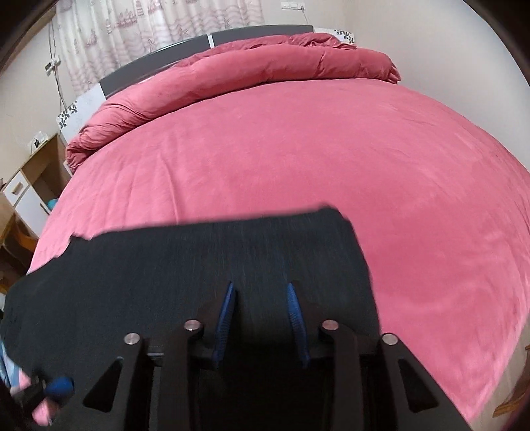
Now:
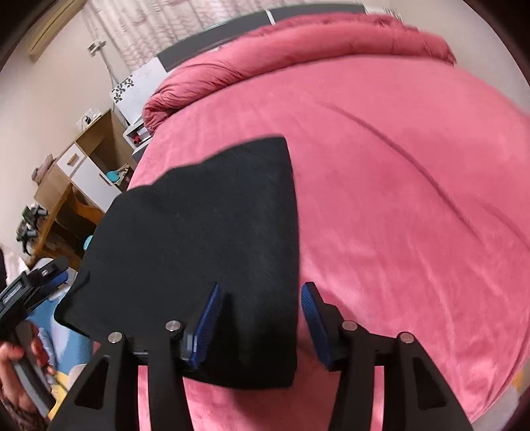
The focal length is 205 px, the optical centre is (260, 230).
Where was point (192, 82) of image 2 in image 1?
[103, 125]
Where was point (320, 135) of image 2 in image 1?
[126, 215]
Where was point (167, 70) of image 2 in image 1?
[107, 99]
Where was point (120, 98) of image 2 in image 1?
[64, 124]
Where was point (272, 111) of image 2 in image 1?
[123, 175]
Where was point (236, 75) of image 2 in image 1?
[139, 117]
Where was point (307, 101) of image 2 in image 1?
[154, 160]
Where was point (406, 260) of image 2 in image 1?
hidden
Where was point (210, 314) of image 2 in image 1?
on the gripper
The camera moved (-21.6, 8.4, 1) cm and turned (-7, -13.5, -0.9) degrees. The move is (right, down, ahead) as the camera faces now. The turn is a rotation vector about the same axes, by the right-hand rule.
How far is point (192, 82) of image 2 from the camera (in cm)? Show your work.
Match in image 1: (103, 125)
Lens distortion: too large to triangulate
Estimated depth ≈ 64.5 cm
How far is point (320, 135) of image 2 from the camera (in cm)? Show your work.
Match in image 1: (126, 215)
Lens distortion: too large to triangulate
Estimated depth ≈ 26.8 cm
